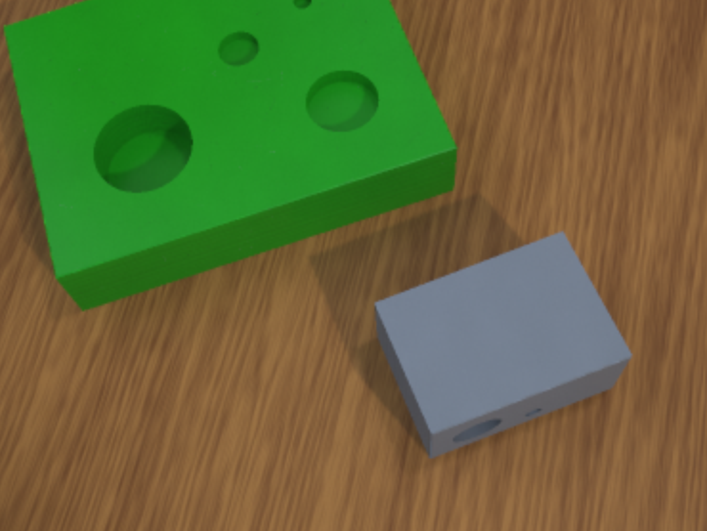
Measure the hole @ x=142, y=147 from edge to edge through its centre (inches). 1.4 in.
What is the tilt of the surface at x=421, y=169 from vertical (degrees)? 1°.
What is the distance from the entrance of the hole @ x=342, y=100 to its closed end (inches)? 0.3 in.
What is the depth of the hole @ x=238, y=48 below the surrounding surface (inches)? 0.2 in.
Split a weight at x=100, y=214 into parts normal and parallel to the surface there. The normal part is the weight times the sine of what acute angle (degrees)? 90°.
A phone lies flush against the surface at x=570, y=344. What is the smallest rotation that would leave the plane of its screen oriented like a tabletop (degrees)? 0°.
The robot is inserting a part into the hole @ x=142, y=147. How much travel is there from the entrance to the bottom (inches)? 0.7 in.
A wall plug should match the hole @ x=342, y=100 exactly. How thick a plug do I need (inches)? 1.0 in.
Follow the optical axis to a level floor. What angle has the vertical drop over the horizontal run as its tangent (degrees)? 67°.
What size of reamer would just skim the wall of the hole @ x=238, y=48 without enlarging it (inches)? 0.6 in.
